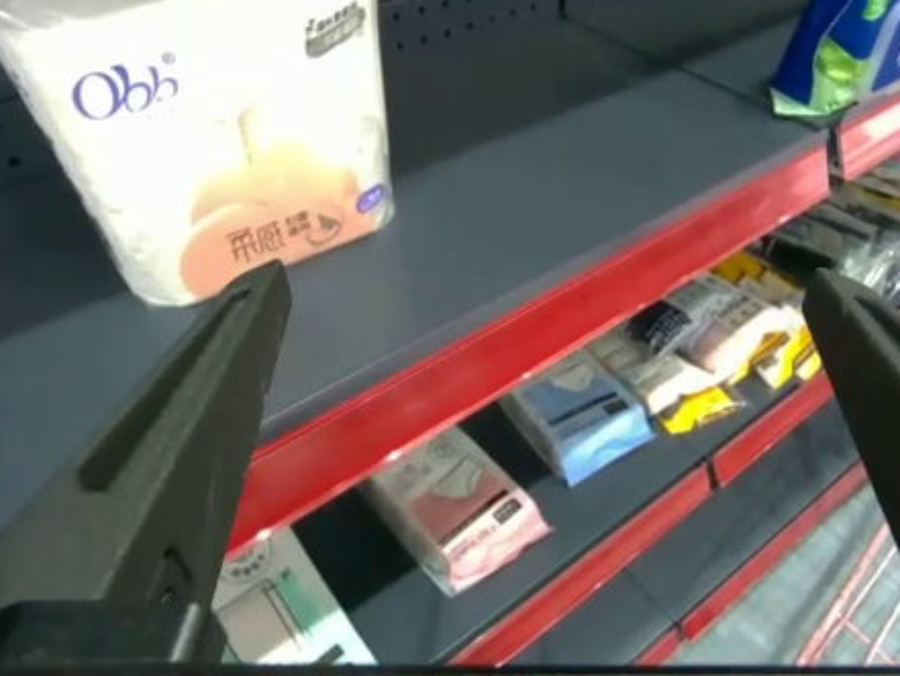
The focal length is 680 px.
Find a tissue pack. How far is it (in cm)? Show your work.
Pixel: (207, 115)
Edges: (39, 126), (383, 98)
Size in the image = sqrt((383 - 39)^2 + (126 - 98)^2) = 345 px
Real size ≈ 15.5 cm
Distance = focal length * real size / size in the image = 680 * 15.5 / 345 = 30.6 cm
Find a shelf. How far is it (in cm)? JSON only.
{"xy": [523, 207], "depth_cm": 42.0}
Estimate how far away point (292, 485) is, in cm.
31.9
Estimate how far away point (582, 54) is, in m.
0.60
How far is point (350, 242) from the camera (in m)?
0.40
